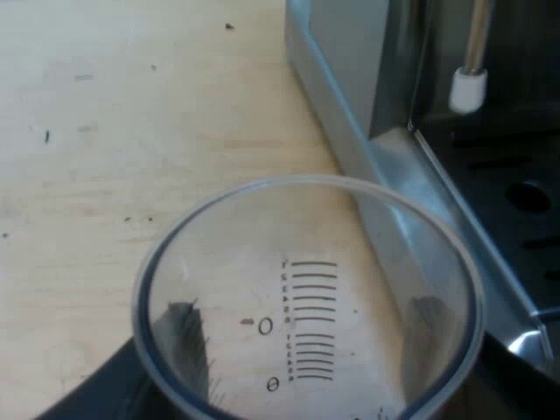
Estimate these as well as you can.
[request] whats closer to the camera the espresso machine at (x=351, y=79) or the wooden table at (x=105, y=131)
[reply] It looks like the espresso machine is nearer.
[request] whats closer to the camera the surface at (x=105, y=171) or the surface at (x=13, y=33)
[reply] It looks like the surface at (x=105, y=171) is nearer.
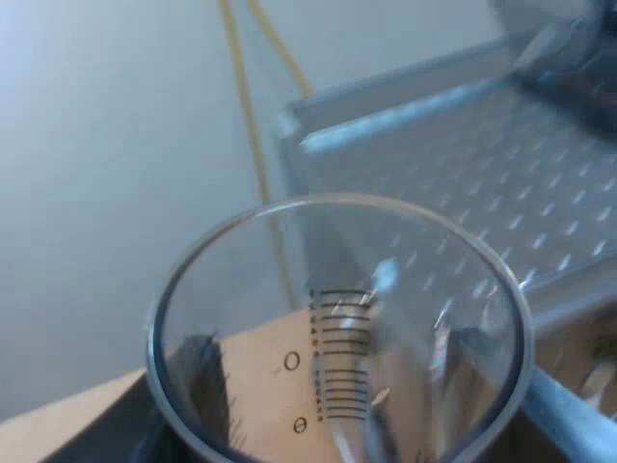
[request] whats closer to the camera the surface at (x=367, y=120) or the surface at (x=467, y=173)
[reply] It looks like the surface at (x=467, y=173) is nearer.
[request] whats closer to the camera the surface at (x=346, y=151) or the surface at (x=93, y=403)
[reply] It looks like the surface at (x=346, y=151) is nearer.
